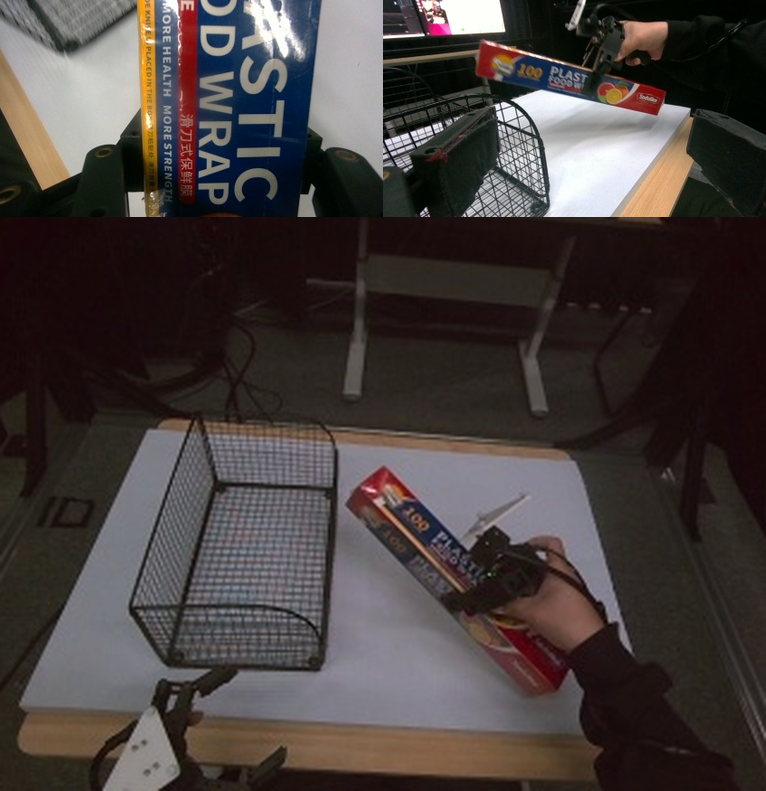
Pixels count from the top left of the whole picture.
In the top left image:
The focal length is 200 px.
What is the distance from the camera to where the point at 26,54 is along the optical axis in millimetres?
234

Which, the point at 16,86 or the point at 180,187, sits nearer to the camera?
the point at 180,187

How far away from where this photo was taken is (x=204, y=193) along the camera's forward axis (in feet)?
0.197

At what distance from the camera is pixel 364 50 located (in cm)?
20.2

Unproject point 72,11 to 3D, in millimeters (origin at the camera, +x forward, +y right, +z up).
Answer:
(237, -144, 117)

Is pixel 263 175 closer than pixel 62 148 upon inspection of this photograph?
Yes

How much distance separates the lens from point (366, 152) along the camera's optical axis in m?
0.186

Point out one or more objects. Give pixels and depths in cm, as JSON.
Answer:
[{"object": "box", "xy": [244, 90], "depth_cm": 5.4}]

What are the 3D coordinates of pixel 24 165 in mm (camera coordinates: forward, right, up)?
(232, -198, -68)

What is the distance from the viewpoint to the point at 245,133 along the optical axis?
0.056 m

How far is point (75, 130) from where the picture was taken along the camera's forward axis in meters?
0.213

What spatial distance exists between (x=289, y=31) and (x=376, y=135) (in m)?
0.209

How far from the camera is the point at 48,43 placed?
0.201 metres

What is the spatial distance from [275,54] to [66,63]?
9.68 inches

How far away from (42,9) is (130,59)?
132 millimetres

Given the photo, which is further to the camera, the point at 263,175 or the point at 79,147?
the point at 79,147

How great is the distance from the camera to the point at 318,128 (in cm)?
19.3

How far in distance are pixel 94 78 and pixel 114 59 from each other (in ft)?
0.104
